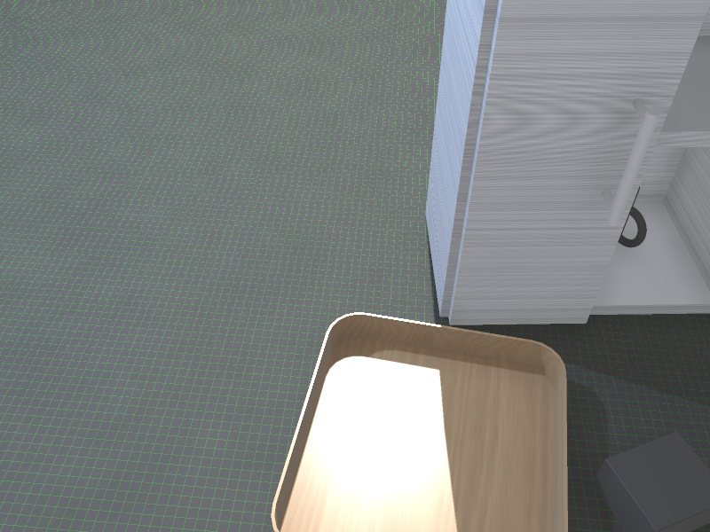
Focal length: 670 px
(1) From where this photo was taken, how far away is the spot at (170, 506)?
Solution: Approx. 23.8 inches.
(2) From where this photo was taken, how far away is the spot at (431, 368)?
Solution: Approx. 28.0 inches.
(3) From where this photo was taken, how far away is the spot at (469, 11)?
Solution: Approx. 22.3 inches.
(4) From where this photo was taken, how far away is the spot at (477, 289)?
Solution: Approx. 28.0 inches.
